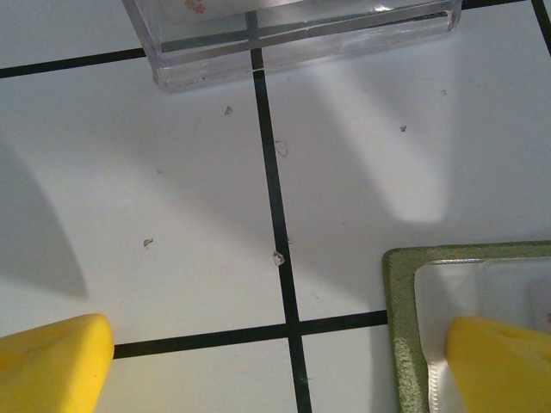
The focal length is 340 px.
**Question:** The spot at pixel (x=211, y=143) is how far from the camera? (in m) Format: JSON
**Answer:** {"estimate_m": 0.113}

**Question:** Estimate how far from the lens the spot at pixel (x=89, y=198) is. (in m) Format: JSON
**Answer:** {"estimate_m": 0.111}

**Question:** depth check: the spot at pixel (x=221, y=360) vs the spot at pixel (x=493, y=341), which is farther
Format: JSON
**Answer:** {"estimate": "spot at pixel (x=221, y=360)"}

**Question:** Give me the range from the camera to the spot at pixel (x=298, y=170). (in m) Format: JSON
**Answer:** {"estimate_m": 0.109}

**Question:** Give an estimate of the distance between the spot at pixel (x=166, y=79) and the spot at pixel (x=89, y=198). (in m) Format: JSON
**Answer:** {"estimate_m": 0.048}

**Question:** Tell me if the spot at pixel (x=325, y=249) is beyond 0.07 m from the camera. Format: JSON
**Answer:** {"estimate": true}

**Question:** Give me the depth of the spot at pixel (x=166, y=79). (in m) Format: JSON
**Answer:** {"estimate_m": 0.117}

